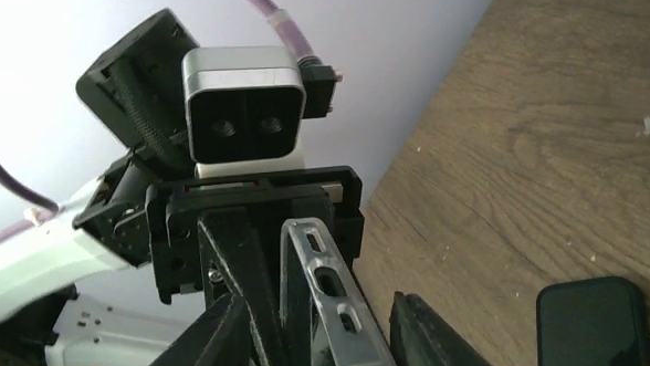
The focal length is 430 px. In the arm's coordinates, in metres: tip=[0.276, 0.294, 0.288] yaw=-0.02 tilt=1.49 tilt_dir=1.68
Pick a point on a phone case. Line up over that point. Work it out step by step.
Phone case: at (648, 357)
Going straight down, the gripper lands at: (319, 319)
Offset right in the image ≈ -0.032 m (measured parallel to the ground, though from here the point appears right of the landing spot)
Offset up in the image ≈ 0.097 m (measured parallel to the ground, though from here the point appears below the landing spot)
Image right, in the arm's axes = (cos(yaw), sin(yaw)) = (cos(-0.02), sin(-0.02)) = (1.000, -0.020)
Image up, in the arm's axes = (-sin(yaw), cos(yaw)) = (0.020, 1.000)
Move = offset right × image right + offset up × image up = -0.032 × (1.000, -0.020) + 0.097 × (0.020, 1.000) = (-0.030, 0.098) m
New position = tip + move = (0.276, 0.294) + (-0.030, 0.098) = (0.246, 0.392) m
Length of the move = √((-0.030)² + 0.098²) = 0.102 m
Lined up already (within 0.02 m)? 0.102 ≥ 0.02, so no
